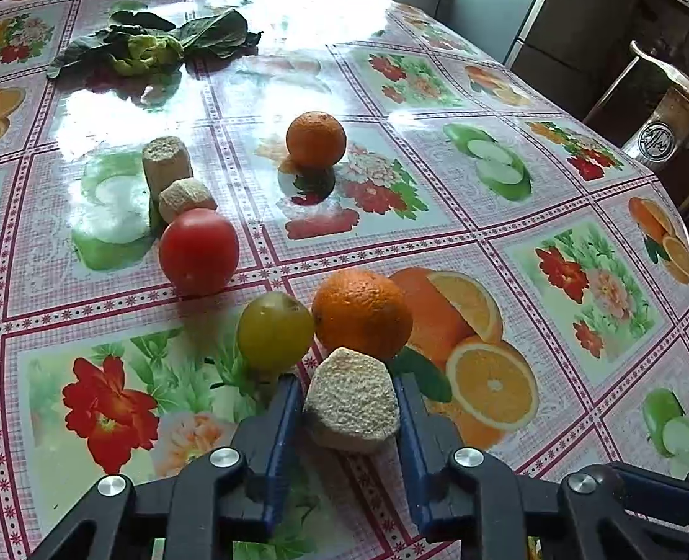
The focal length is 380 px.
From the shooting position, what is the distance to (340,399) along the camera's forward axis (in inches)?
4.05

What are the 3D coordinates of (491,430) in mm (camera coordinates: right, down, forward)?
(61, 62, 141)

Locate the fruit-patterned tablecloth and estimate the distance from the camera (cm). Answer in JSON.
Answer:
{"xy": [580, 265], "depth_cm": 21.9}

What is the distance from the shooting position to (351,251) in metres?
0.181

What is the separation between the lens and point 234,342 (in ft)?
0.449

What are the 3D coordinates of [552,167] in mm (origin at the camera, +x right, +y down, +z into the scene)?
(169, -93, 270)

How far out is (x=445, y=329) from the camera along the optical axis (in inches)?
6.56

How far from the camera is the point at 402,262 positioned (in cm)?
18.6

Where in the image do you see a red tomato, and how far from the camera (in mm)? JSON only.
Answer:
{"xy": [199, 250], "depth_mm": 130}

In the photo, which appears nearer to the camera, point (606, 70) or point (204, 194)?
point (204, 194)

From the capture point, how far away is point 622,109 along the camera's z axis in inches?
29.69

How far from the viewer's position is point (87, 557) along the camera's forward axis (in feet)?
0.154

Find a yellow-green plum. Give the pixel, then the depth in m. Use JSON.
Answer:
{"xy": [275, 330], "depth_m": 0.117}

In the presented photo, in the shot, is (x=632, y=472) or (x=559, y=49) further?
(x=559, y=49)

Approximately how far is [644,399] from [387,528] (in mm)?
179

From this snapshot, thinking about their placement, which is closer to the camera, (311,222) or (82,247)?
(82,247)

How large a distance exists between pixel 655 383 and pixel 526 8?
4.660ft

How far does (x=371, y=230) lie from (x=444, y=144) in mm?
120

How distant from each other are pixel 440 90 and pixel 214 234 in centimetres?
29.1

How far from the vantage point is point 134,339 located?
125 millimetres
